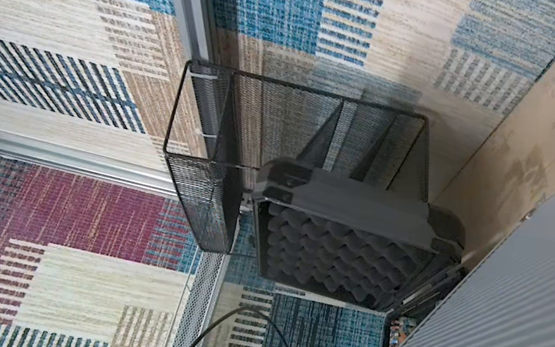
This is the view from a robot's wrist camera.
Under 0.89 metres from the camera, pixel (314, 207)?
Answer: Yes.
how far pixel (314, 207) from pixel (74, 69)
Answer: Roughly 45.1 centimetres.
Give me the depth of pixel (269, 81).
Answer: Roughly 55.8 centimetres.
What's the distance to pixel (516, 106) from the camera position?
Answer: Roughly 46.7 centimetres.
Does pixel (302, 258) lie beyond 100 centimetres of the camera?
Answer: No.
